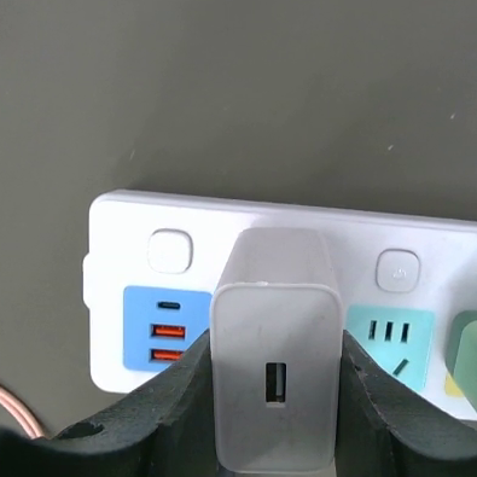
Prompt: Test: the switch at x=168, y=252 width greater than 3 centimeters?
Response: no

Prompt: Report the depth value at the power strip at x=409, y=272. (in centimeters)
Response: Looking through the camera, the power strip at x=409, y=272 is about 17 centimeters away.

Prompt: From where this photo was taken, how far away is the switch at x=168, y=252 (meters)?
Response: The camera sees the switch at x=168, y=252 at a depth of 0.17 meters.

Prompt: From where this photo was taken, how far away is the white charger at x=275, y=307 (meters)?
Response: From the viewpoint of this photo, the white charger at x=275, y=307 is 0.11 meters away.

